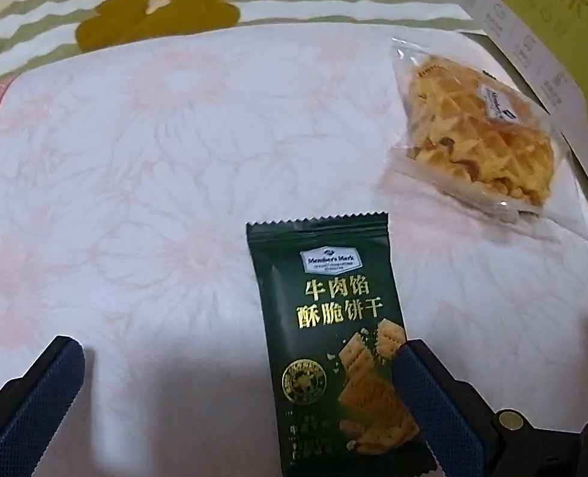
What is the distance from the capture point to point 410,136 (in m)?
0.156

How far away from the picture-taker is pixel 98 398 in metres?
0.102

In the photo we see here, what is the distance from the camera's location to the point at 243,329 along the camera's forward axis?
0.119 metres

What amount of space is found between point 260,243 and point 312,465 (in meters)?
0.075

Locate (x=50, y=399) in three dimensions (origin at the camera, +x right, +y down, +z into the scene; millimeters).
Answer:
(-63, 43, 75)

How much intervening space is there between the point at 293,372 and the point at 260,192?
69mm

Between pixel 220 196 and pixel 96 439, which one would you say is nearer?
pixel 96 439

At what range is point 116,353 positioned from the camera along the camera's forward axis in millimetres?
109

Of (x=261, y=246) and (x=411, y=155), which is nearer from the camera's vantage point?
(x=261, y=246)

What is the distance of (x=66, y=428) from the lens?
0.095 metres

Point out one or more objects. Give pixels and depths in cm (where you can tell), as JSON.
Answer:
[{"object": "dark green cracker packet", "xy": [337, 362], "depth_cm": 11.1}, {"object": "pale pink bedsheet", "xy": [133, 206], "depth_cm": 13.2}, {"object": "floral striped quilt", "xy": [12, 20], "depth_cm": 44.0}, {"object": "clear-wrapped waffle", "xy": [475, 134]}]

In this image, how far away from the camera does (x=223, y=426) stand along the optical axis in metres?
0.105

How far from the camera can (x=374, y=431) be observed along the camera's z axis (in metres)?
0.104

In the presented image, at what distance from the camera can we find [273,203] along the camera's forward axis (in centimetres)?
14.0

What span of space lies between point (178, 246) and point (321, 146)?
2.88 inches

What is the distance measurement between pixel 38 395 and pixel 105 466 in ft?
0.144

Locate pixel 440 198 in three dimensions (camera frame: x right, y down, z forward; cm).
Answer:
(6.4, -1.7, 15.1)
